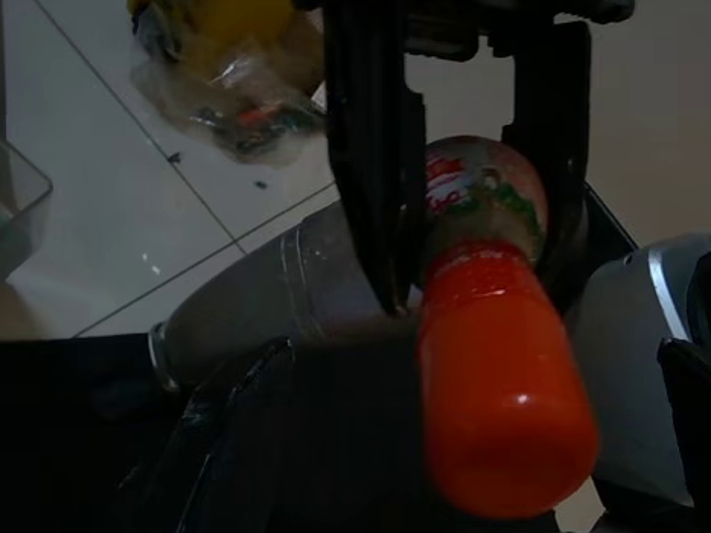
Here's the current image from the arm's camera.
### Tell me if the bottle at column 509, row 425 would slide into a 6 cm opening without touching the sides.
yes

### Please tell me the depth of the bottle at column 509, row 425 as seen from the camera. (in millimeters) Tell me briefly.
The estimated depth of the bottle at column 509, row 425 from the camera is 87 mm.

